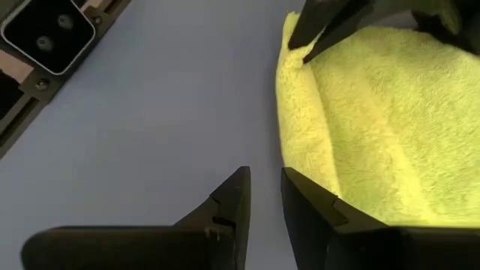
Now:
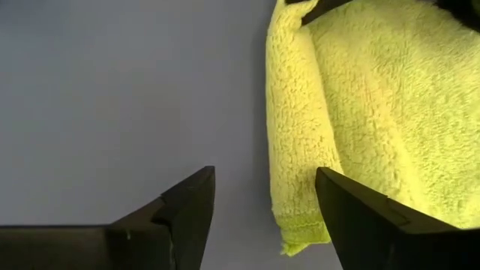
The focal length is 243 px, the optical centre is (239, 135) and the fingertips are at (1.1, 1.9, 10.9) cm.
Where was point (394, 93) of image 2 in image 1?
[388, 108]
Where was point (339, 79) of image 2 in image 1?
[338, 102]
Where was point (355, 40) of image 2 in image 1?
[349, 68]
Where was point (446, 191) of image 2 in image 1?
[449, 187]
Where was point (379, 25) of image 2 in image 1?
[368, 54]
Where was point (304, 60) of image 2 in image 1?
[307, 92]
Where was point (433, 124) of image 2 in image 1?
[428, 130]
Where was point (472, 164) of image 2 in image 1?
[471, 161]
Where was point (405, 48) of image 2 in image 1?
[393, 69]
